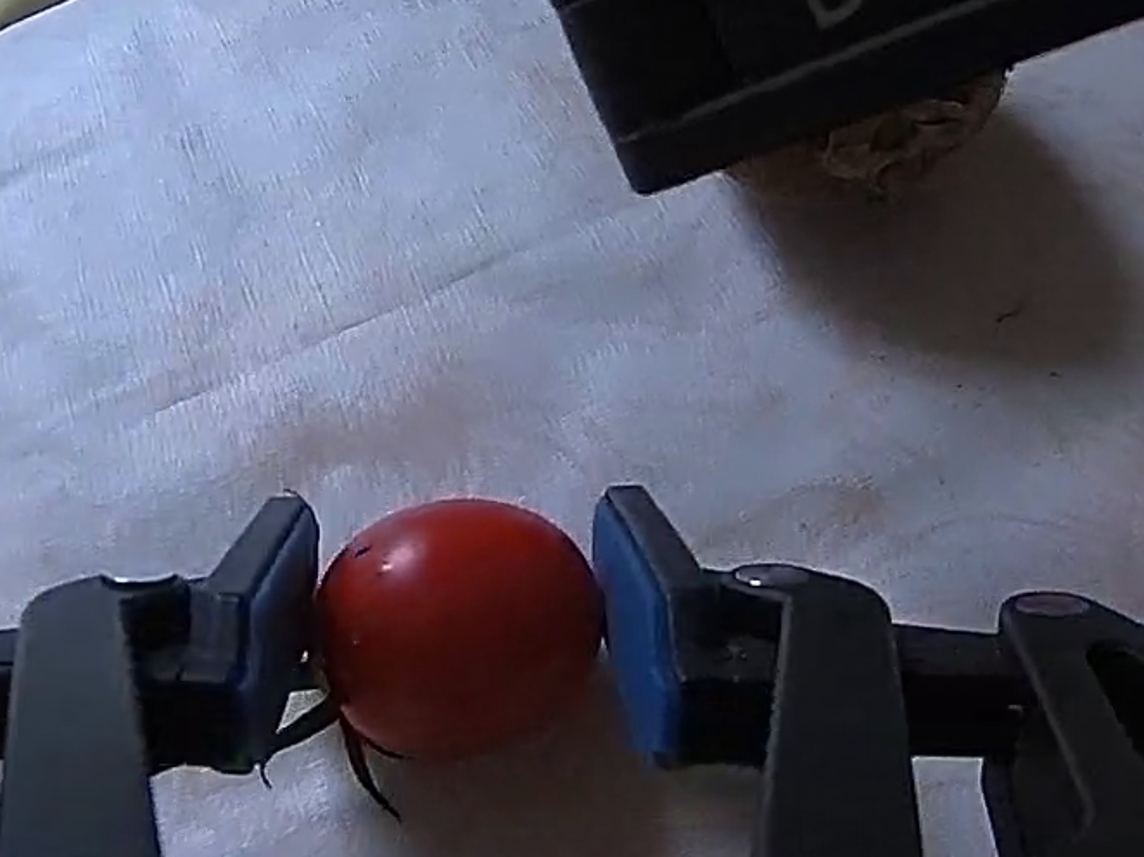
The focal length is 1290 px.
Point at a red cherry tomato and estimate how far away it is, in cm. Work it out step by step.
Location: (453, 617)
Endpoints: (432, 503), (486, 748)
Span in pixels = sqrt((486 - 432)^2 + (748 - 503)^2) = 251 px
Real span ≈ 2.8 cm
Distance from the camera = focal length * real span / span in pixels = 1290 * 2.8 / 251 = 14.4 cm
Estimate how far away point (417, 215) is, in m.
0.212
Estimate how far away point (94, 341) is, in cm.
20.5
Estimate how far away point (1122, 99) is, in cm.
20.1
